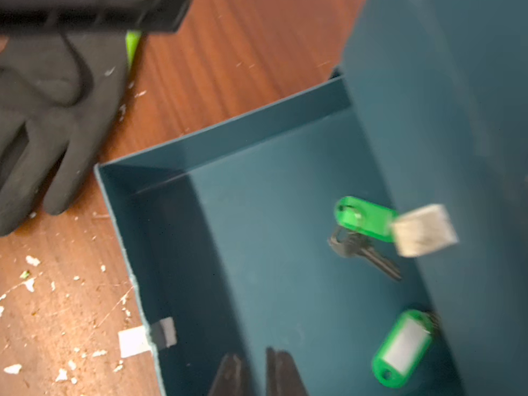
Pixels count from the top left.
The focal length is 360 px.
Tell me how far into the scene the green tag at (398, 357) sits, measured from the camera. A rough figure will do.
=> 229 mm
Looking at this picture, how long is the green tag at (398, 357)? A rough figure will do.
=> 52 mm
